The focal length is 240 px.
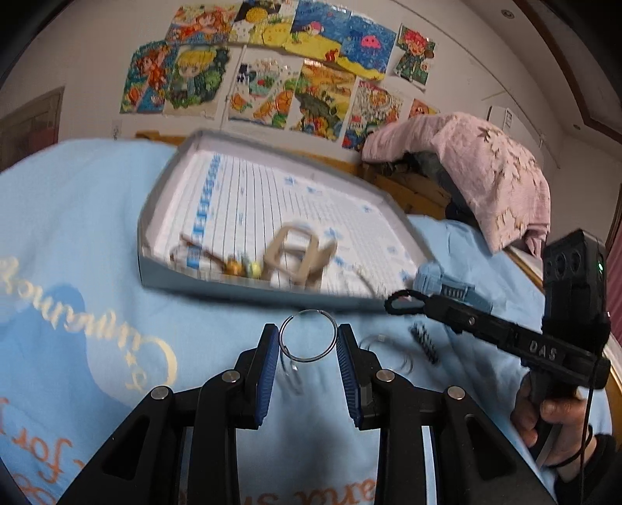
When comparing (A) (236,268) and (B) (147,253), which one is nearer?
(B) (147,253)

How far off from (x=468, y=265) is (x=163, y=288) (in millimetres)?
425

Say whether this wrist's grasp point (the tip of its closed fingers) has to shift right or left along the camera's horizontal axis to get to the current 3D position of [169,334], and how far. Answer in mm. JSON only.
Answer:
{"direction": "left", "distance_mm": 86}

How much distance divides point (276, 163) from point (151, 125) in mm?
916

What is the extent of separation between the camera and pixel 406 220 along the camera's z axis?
378 mm

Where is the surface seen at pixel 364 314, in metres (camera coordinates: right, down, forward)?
(0.053, 0.041, 0.220)

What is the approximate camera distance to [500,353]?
198 millimetres

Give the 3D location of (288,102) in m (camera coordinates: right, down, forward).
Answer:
(-0.084, -0.734, 0.853)

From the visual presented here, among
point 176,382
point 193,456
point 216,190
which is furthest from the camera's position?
point 216,190

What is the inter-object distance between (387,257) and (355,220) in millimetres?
74

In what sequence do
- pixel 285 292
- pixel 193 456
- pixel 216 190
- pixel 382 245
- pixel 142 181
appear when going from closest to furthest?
pixel 193 456 → pixel 285 292 → pixel 142 181 → pixel 216 190 → pixel 382 245

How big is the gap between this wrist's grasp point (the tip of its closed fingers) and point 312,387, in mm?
41

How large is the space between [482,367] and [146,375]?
28.4 cm

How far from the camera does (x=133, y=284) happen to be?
135 millimetres

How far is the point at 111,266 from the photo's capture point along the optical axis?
0.428 feet

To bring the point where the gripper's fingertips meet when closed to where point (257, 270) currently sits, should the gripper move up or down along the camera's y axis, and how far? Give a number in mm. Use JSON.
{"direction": "up", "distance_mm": 35}

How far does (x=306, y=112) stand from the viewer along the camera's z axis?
89.2 cm

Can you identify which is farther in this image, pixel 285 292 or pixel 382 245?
pixel 382 245

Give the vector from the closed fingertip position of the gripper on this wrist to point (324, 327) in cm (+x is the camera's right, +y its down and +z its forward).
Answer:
(1.4, 1.1, 6.0)

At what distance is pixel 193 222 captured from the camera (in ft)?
0.64

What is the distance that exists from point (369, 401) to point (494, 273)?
43.9 centimetres

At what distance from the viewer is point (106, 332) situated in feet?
0.34

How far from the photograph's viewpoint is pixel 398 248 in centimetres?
35.2

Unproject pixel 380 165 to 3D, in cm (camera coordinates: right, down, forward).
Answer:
(31.0, -45.0, 91.5)

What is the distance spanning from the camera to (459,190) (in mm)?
508

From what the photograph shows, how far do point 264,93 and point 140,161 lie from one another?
879mm

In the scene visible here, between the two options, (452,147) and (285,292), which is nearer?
(285,292)
